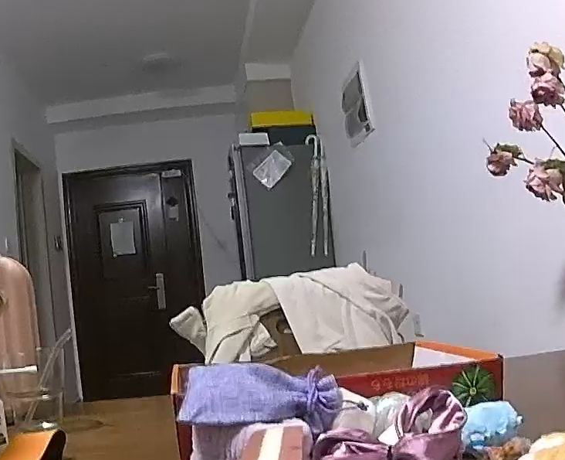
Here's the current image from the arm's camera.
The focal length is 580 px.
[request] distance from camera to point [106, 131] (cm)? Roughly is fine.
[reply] I'd estimate 509 centimetres.
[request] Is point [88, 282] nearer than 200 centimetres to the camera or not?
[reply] no
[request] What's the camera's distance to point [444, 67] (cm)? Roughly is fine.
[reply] Looks like 181 centimetres.
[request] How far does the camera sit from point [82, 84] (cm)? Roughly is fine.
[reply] Roughly 445 centimetres from the viewpoint.
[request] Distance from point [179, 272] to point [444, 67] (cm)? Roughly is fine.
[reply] About 366 centimetres, straight-line.
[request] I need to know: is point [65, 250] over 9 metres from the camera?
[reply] no
